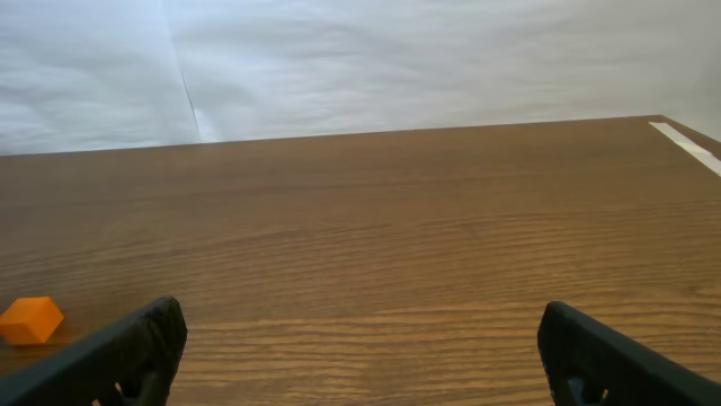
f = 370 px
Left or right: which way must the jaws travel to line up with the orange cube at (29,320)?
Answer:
Left
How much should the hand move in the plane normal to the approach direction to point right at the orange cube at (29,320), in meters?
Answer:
Left 0.263 m and down 0.143 m
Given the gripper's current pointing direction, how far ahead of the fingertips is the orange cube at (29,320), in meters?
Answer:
0.134 m
